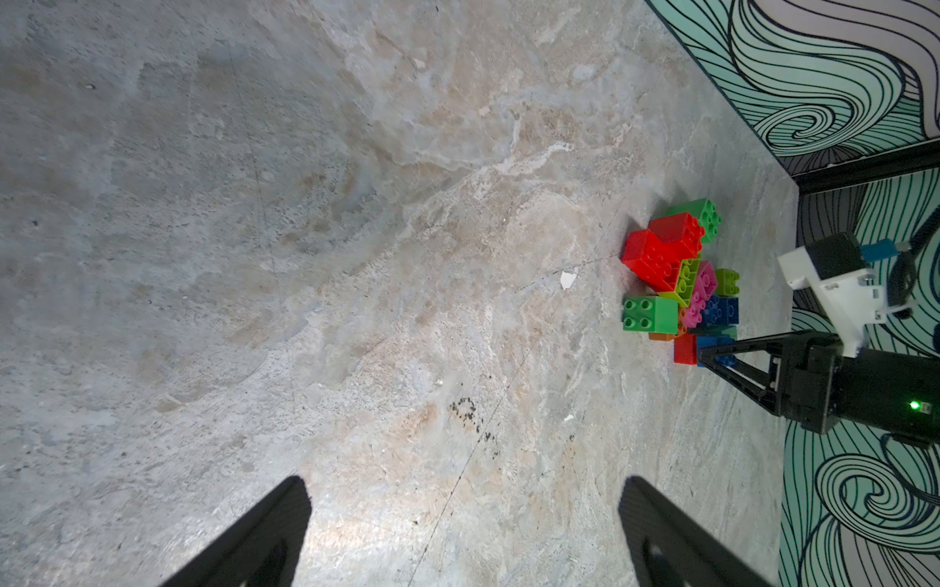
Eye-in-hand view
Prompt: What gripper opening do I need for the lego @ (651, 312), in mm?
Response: Roughly 32 mm

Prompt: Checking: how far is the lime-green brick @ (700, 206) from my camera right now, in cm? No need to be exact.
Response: Roughly 35 cm

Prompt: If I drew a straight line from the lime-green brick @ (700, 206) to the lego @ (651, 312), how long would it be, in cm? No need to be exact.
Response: Roughly 14 cm

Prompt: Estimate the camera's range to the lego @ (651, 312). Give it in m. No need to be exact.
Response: Roughly 0.31 m

